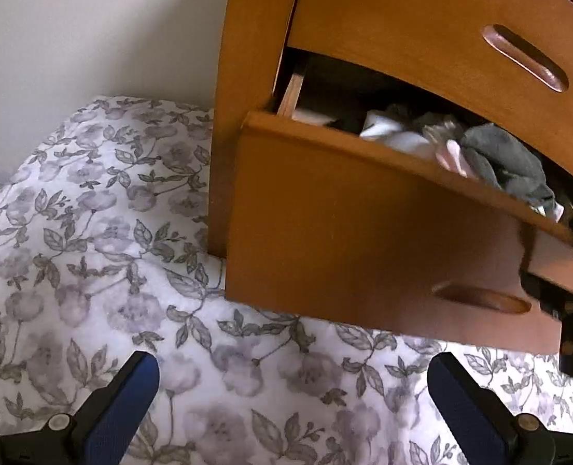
the surface at column 101, row 234 distance from the surface at column 526, row 194: 48.7 centimeters
direct distance the grey floral bed cover at pixel column 85, row 245–the surface at column 108, row 57: 48.6 centimeters
tape visible: No
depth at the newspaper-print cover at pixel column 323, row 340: Not found
